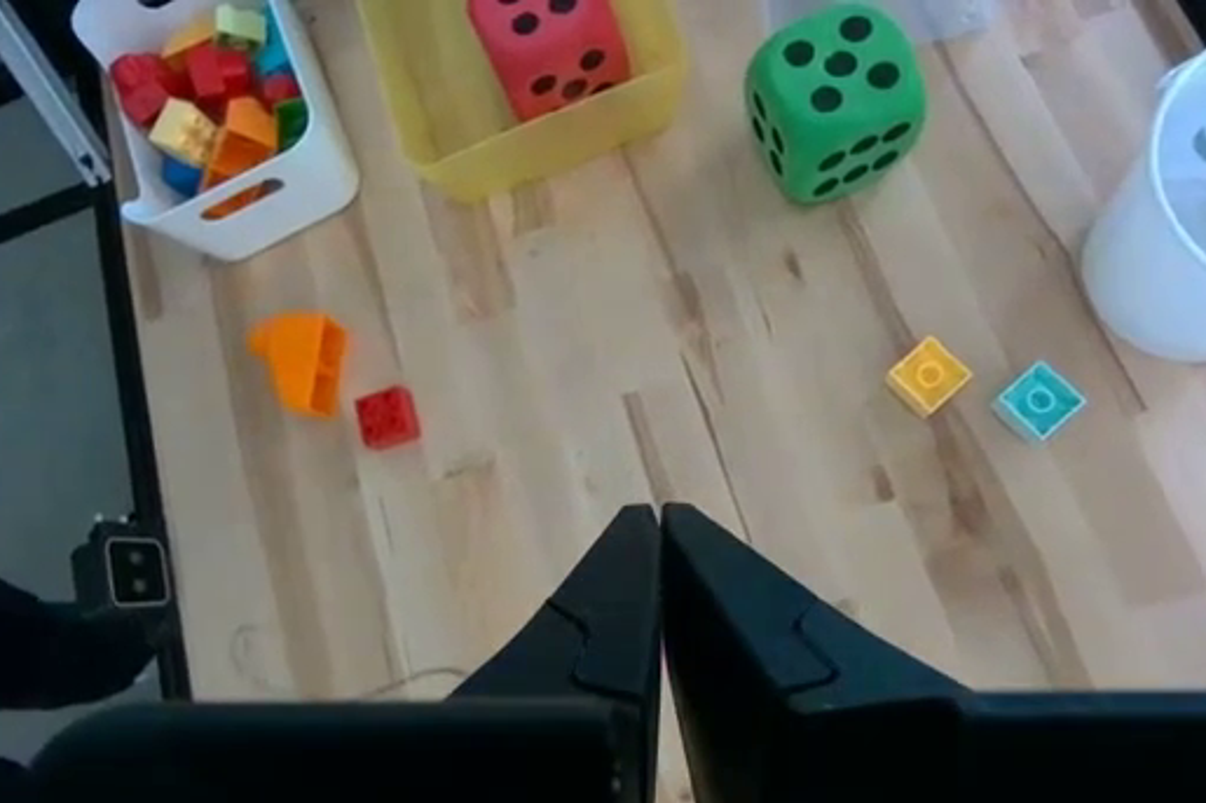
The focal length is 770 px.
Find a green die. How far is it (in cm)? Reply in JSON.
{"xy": [832, 85], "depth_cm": 40.9}
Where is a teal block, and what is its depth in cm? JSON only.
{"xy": [1040, 401], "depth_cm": 41.4}
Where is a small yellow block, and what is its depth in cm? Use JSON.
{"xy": [926, 378], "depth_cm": 42.9}
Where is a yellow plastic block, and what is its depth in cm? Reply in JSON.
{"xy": [183, 136], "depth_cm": 50.4}
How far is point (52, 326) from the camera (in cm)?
159.3
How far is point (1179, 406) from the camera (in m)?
0.417
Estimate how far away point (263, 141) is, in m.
0.491
